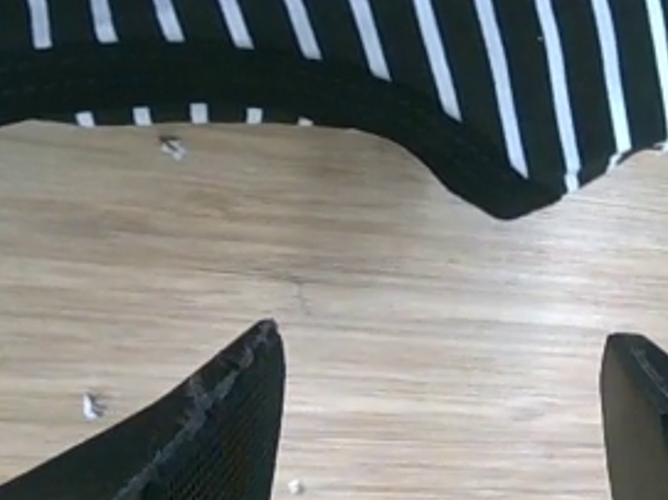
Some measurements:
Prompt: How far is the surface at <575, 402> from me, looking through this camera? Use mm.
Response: around 213 mm

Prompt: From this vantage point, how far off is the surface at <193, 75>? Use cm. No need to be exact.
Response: around 16 cm

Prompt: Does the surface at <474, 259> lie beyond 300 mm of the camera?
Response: no

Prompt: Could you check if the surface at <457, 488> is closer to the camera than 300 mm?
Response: yes

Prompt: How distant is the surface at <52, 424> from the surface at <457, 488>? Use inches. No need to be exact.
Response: around 3 in

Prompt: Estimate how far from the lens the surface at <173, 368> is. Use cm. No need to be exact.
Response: around 20 cm

